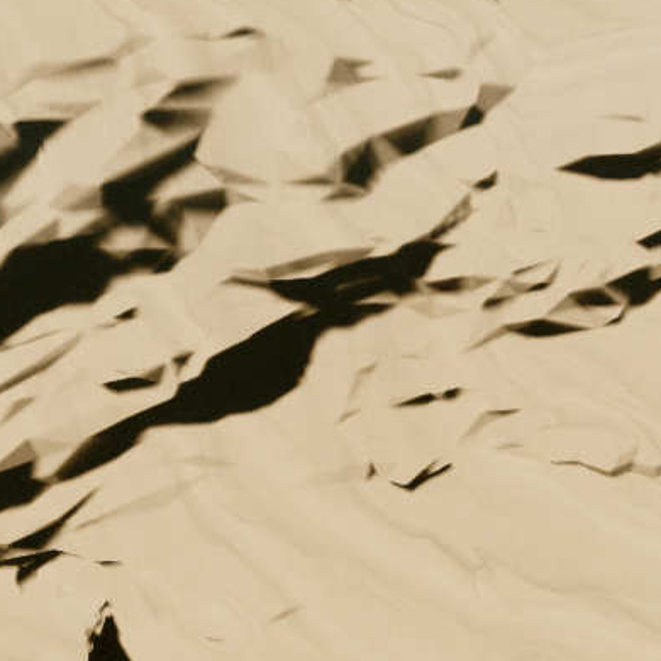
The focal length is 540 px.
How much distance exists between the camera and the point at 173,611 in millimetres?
11608

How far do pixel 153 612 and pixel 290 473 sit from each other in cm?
435

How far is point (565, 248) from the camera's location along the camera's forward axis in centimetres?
1173

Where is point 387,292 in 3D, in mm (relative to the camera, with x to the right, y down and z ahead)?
(1154, -796, 11560)

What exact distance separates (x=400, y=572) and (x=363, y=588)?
90 centimetres

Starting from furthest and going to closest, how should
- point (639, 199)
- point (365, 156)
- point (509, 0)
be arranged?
point (509, 0) > point (639, 199) > point (365, 156)

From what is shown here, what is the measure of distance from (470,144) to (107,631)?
13592mm

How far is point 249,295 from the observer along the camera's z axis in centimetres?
1062

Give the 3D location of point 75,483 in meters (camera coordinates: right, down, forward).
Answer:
(-5.81, 3.48, 11.85)

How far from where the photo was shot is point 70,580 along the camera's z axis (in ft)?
41.3

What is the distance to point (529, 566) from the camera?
36.8 feet

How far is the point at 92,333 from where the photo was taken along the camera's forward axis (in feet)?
36.0

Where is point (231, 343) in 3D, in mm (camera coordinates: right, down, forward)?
(-2005, 258, 10677)

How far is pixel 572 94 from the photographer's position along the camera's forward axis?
38.3ft

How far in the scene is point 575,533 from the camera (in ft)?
36.5

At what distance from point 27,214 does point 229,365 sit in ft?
15.8

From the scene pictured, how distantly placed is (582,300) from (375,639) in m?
8.43

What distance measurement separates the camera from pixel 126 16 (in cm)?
868

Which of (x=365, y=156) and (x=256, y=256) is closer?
(x=256, y=256)

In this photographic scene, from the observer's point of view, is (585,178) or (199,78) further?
(585,178)

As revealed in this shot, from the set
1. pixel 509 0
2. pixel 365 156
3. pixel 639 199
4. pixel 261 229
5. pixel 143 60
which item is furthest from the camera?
pixel 509 0

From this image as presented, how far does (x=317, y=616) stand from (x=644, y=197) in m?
11.1

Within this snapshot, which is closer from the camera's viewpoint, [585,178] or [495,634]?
[495,634]
